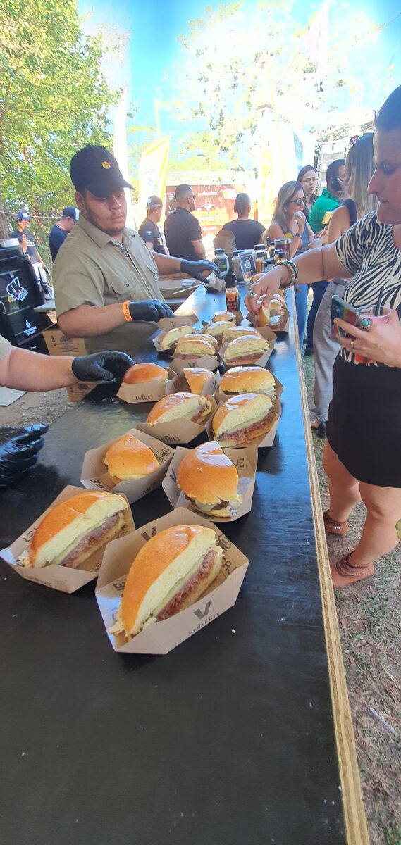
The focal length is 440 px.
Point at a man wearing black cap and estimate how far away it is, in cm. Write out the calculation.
Position in the image: (109, 263)
Endpoints: (91, 145), (122, 350)
Size in the image = sqrt((122 - 91)**2 + (350 - 145)**2) = 207 px
Real size ~ 74.8 cm
Distance from the camera = focal length * real size / size in the image = 440 * 74.8 / 207 = 159.0 cm
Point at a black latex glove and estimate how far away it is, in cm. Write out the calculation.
Position in the image: (101, 366)
Endpoints: (72, 369), (134, 362)
Size in the image = sqrt((134 - 72)**2 + (369 - 362)**2) = 62 px
Real size ~ 17.6 cm
Distance from the camera = focal length * real size / size in the image = 440 * 17.6 / 62 = 124.9 cm
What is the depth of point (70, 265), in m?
1.523
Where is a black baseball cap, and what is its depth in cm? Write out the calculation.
Position in the image: (96, 172)
Endpoints: (72, 155), (131, 189)
Size in the image = sqrt((131 - 72)**2 + (189 - 155)**2) = 68 px
Real size ~ 24.1 cm
Distance from the camera = focal length * real size / size in the image = 440 * 24.1 / 68 = 155.9 cm
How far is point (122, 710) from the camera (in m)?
0.624
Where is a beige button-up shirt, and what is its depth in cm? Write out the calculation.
Position in the image: (106, 280)
Endpoints: (80, 215), (136, 348)
Size in the image = sqrt((136 - 80)**2 + (348 - 215)**2) = 144 px
Real size ~ 53.0 cm
Distance from the camera = focal length * real size / size in the image = 440 * 53.0 / 144 = 161.9 cm
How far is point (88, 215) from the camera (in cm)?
163.1
